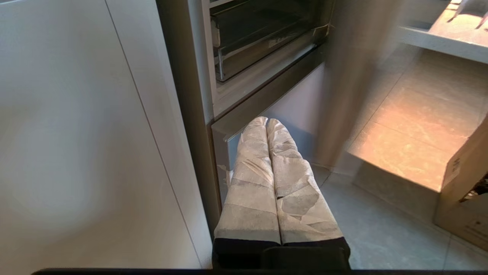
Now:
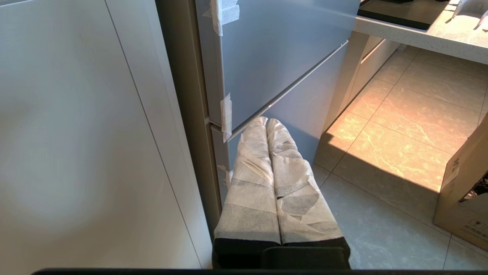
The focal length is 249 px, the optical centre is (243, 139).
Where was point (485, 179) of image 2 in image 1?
[485, 179]
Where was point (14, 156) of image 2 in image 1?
[13, 156]
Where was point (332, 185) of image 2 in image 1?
[332, 185]
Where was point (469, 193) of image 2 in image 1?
[470, 193]
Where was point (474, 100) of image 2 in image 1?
[475, 100]
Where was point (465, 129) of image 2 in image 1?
[465, 129]
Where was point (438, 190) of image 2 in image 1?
[438, 190]
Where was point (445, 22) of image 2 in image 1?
[447, 21]
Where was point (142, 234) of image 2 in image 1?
[142, 233]
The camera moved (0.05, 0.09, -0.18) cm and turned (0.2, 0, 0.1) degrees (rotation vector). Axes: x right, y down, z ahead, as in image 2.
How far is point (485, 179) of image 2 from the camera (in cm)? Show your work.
In image 1: (485, 179)
Lens distortion: small
Without the rotation = (485, 179) rotated by (-0.2, 0, -0.1) degrees = (485, 179)
Shift in x = 485 − 485 = 0 px, too small to triangulate
Depth by eye ≈ 92.2 cm
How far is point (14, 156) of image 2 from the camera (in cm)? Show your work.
In image 1: (13, 156)
Lens distortion: small
Without the rotation = (13, 156) rotated by (-0.2, 0, -0.1) degrees = (13, 157)
Shift in x = 13 − 14 = -1 px, too small to triangulate
Depth by eye ≈ 30.6 cm
